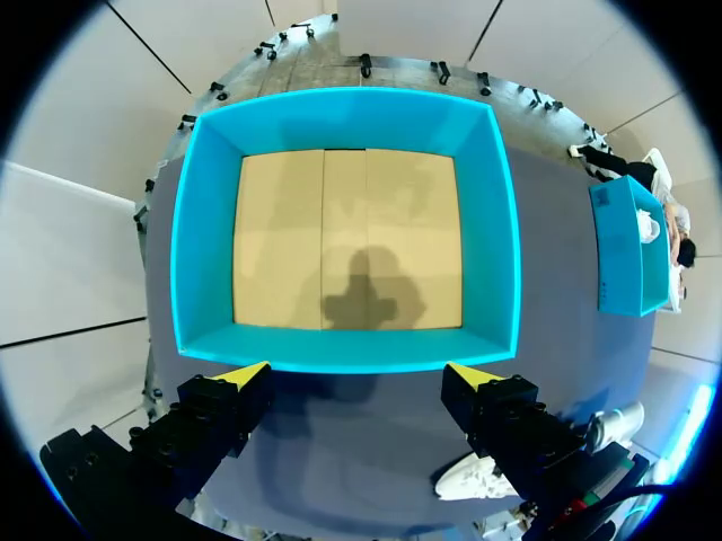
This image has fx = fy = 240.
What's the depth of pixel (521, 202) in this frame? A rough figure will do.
35 centimeters
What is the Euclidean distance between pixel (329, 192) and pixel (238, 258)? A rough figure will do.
18 centimeters
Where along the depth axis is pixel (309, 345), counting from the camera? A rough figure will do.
26 centimeters
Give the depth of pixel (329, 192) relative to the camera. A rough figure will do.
34 centimeters
